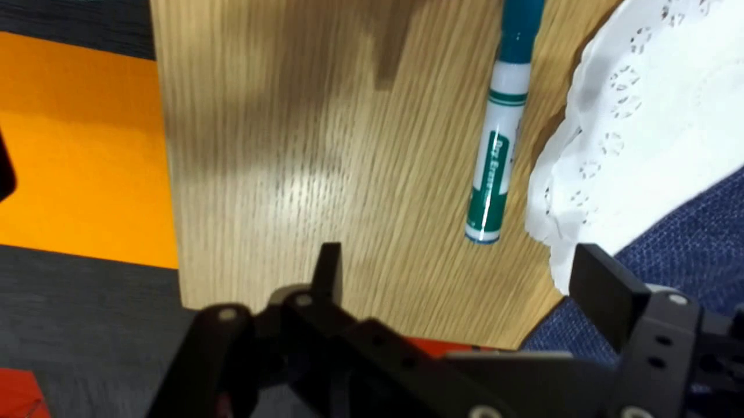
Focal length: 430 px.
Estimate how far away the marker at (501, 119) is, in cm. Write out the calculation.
Physical size ≈ 1.7 cm
Opposite edges: (484, 117), (519, 123)
Size in the image = √((519 − 484)² + (123 − 117)²) = 36 px
Depth = focal length × physical size ÷ size in the image = 430 × 1.7 ÷ 36 = 20.3 cm
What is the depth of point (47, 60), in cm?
84.7
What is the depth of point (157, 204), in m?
1.032
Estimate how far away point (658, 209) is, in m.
0.240
